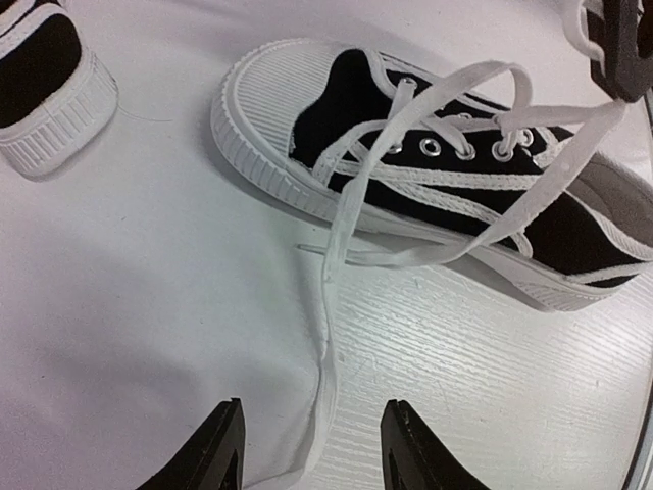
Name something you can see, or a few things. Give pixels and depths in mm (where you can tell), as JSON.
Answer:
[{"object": "tabletop", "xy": [133, 286], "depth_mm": 148}, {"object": "loose lace", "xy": [329, 347]}]

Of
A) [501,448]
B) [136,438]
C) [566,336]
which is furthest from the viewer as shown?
[566,336]

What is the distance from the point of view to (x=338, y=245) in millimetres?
151

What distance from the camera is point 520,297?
179 mm

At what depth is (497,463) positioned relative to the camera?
0.500 feet

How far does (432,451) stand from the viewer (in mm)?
64

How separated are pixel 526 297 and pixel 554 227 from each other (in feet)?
0.255

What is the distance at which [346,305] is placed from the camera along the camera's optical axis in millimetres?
162

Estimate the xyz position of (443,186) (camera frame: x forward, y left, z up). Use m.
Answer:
(0.124, -0.047, 0.020)

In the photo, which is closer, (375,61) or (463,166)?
(463,166)

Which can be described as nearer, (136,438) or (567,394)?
(136,438)

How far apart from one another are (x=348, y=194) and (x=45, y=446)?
7.77 inches

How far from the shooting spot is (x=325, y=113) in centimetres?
14.0

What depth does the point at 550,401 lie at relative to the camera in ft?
0.545

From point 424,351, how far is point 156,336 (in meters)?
0.130

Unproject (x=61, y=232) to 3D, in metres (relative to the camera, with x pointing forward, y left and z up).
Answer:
(0.148, 0.134, 0.003)

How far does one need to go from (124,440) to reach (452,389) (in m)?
0.166

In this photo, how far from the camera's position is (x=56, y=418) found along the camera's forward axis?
12.5 cm
